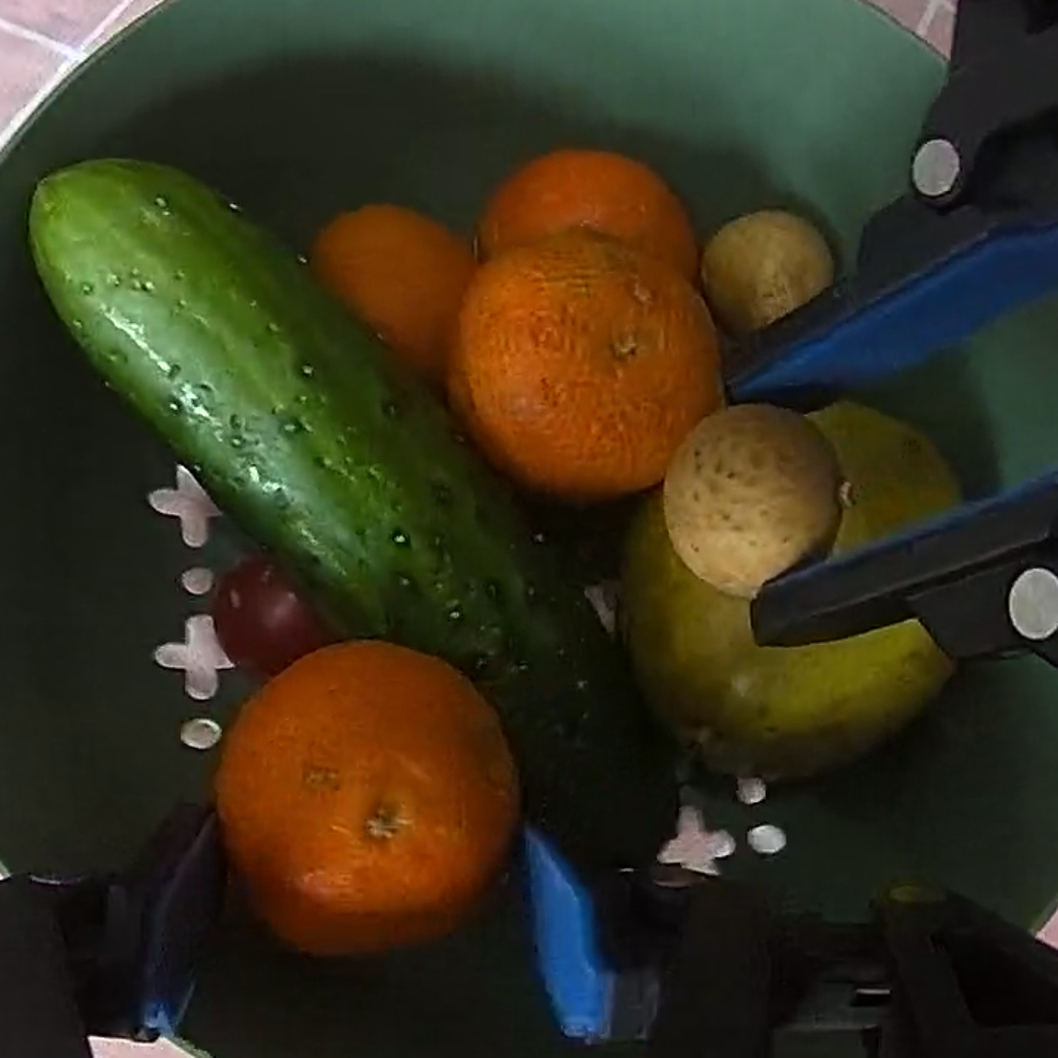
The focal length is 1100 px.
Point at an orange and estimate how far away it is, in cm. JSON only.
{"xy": [363, 795], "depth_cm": 14.3}
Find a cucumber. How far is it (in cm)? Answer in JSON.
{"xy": [275, 413], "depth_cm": 15.9}
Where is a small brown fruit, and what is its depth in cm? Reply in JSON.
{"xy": [769, 269], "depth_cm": 19.4}
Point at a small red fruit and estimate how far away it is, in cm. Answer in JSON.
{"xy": [259, 612], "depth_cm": 19.7}
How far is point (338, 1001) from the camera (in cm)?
15.0
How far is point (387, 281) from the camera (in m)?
0.188
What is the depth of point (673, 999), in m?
0.083
